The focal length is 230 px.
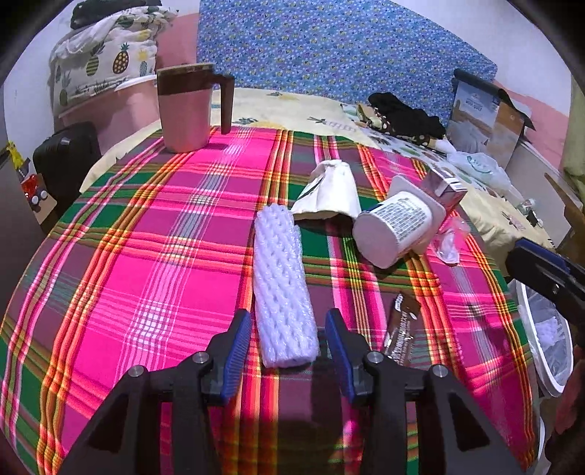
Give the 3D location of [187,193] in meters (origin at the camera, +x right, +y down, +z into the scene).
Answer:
(-0.108, -0.066, 0.213)

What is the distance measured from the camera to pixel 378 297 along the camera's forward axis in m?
0.162

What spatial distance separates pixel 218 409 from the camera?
9.7 centimetres

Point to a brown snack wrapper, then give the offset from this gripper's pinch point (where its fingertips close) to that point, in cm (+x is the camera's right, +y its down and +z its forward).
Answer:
(402, 333), offset (7.7, 1.8, 0.3)

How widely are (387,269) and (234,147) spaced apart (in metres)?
0.271

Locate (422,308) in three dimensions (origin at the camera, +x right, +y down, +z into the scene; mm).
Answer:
(109, 43, 159)

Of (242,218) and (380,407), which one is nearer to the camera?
(380,407)

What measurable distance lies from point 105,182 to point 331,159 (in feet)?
1.094

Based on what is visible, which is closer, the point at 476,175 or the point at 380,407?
the point at 380,407

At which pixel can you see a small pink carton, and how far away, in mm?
(446,188), 172 mm

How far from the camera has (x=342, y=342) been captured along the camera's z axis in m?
0.089

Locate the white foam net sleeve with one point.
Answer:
(282, 289)

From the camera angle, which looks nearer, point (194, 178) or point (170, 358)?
point (170, 358)

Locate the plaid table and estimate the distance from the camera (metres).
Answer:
[128, 256], 0.151 metres

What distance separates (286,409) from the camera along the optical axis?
4.05 inches

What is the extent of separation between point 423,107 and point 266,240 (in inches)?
60.43

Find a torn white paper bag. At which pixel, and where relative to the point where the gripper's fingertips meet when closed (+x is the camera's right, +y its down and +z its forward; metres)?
(329,190), offset (0.036, -0.094, 0.064)

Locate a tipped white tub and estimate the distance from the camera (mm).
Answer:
(399, 227), 151 mm

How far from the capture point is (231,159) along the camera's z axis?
0.897 ft

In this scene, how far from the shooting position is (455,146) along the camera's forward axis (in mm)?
1011

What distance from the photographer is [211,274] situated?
155mm

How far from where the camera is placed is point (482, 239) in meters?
0.251

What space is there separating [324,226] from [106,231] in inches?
8.37
